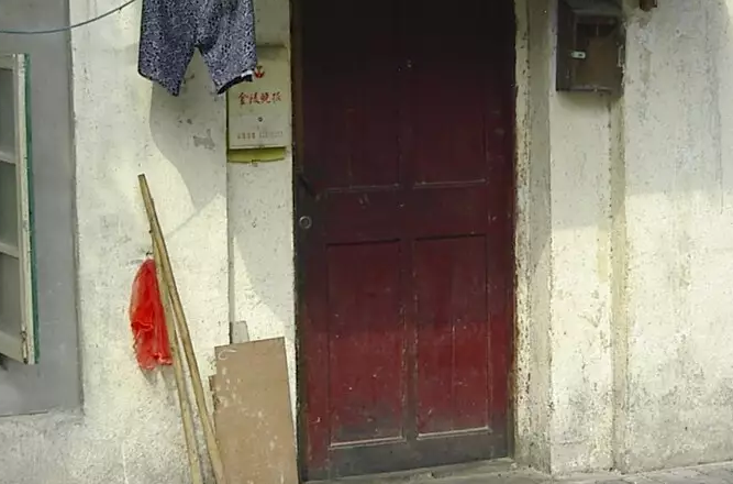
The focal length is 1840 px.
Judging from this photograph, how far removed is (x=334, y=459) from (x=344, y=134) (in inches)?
58.0

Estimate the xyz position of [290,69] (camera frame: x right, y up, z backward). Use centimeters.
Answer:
(-33, 75, -806)

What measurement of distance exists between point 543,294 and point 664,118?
100cm

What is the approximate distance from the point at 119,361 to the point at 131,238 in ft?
1.65

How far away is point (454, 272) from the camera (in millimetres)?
8553

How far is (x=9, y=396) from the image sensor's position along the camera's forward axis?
7484 mm

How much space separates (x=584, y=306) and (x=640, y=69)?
44.4 inches

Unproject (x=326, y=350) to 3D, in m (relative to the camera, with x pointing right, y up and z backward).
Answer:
(-0.18, -0.49, -8.32)

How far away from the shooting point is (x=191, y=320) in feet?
25.1

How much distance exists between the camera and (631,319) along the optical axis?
8.50 metres

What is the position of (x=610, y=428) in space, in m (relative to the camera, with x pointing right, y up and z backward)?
(1.15, -0.88, -8.59)

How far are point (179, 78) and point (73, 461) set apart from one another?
162cm

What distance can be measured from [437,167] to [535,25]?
2.61 ft

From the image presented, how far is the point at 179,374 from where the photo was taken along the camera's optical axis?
7.54 metres

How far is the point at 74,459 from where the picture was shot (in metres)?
7.51

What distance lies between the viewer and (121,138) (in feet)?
24.6

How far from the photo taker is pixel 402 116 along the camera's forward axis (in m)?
8.40

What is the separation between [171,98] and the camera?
756 cm
